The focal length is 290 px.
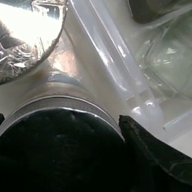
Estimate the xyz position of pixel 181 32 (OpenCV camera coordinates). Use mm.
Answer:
(79, -59, 269)

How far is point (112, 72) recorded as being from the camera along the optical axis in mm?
187

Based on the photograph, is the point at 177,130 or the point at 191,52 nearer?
the point at 177,130

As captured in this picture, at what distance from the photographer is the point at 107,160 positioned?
10.3 cm

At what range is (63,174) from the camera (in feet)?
0.33

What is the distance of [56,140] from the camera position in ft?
0.33

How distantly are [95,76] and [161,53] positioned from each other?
94mm

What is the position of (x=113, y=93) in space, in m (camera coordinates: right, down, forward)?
(0.012, -0.002, 0.196)

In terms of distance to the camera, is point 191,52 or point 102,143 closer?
point 102,143

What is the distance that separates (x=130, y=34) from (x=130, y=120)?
0.15 m

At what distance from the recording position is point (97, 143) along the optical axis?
0.10 m

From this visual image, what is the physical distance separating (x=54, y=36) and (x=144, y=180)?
0.199 feet

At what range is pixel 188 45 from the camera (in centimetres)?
27.4

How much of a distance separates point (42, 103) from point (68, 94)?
0.73 inches

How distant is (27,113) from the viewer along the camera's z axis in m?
0.10

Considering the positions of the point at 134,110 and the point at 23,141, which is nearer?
the point at 23,141

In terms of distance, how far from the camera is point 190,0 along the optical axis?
21.5 cm
